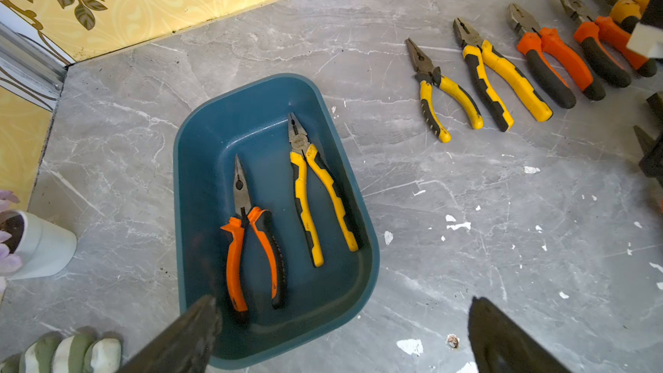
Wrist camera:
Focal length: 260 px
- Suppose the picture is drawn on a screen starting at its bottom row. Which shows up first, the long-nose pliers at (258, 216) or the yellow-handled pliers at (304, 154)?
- The long-nose pliers
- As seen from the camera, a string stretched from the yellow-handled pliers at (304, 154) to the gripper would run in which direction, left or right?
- Right
